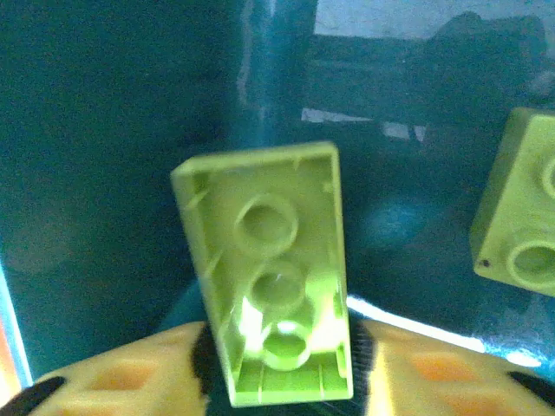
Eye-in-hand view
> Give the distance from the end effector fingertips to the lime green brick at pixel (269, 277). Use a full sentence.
From the fingertips, the distance to the lime green brick at pixel (269, 277) comes to 2.0cm.
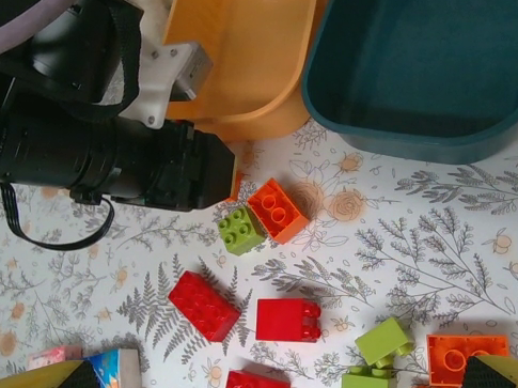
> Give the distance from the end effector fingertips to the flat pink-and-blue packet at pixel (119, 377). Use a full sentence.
From the fingertips, the distance to the flat pink-and-blue packet at pixel (119, 377) comes to 33.1cm.
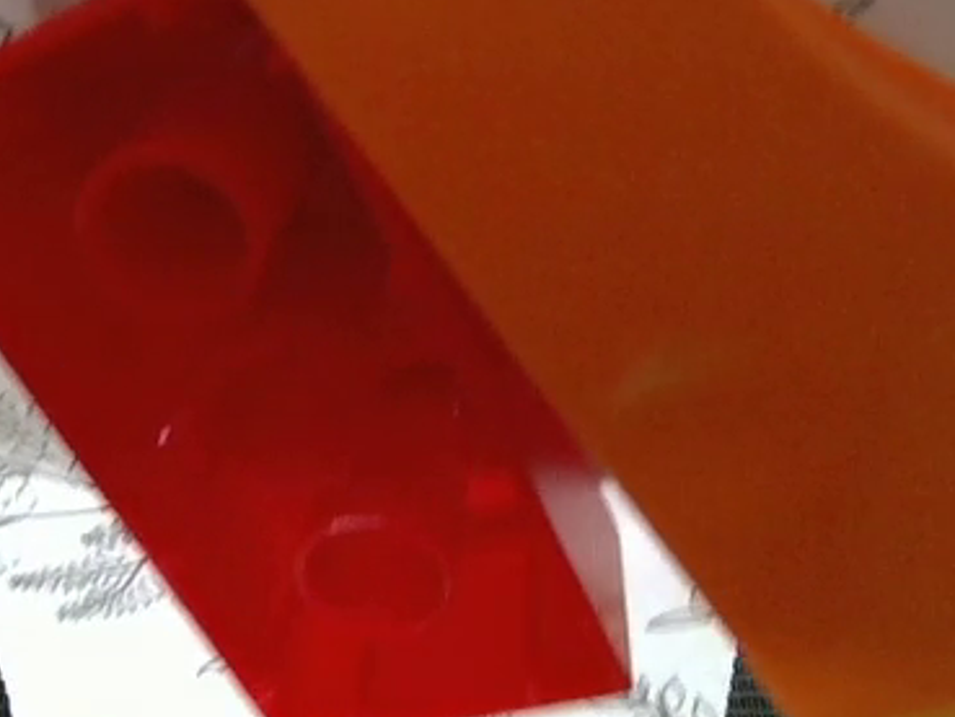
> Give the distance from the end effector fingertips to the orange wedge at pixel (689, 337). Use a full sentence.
From the fingertips, the distance to the orange wedge at pixel (689, 337) comes to 5.4cm.
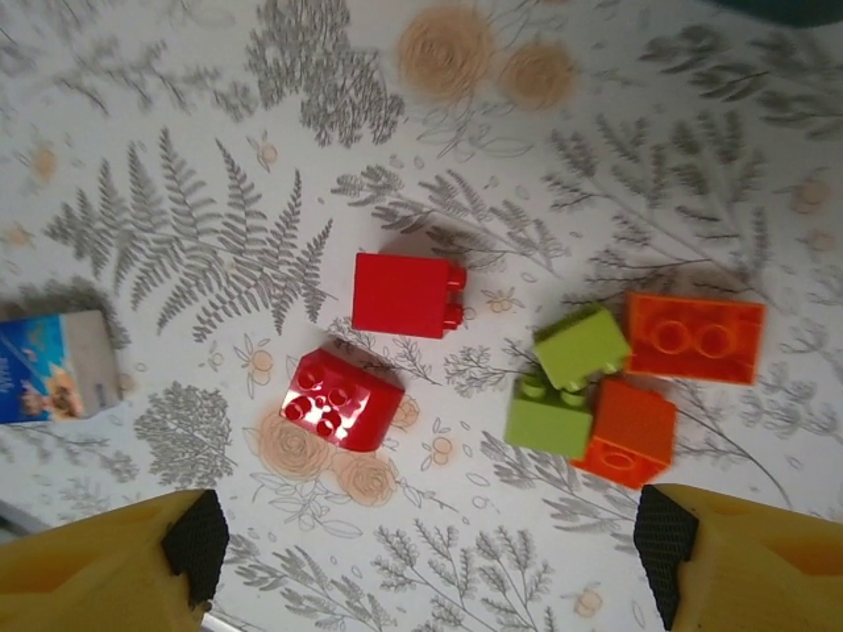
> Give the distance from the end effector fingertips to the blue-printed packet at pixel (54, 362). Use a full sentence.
From the fingertips, the distance to the blue-printed packet at pixel (54, 362) comes to 23.5cm.
